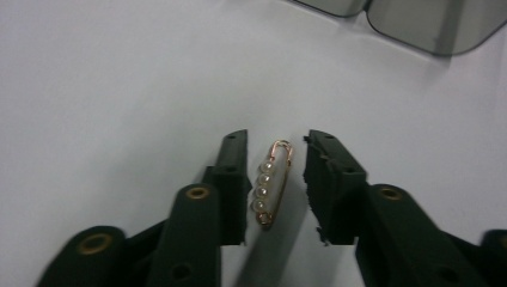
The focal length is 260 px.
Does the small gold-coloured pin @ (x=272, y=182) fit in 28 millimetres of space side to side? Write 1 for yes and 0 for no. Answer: 1
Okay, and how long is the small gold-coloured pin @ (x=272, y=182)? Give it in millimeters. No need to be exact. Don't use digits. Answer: thirty-nine millimetres
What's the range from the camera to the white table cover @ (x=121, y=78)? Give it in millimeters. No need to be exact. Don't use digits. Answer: one hundred thirty-three millimetres
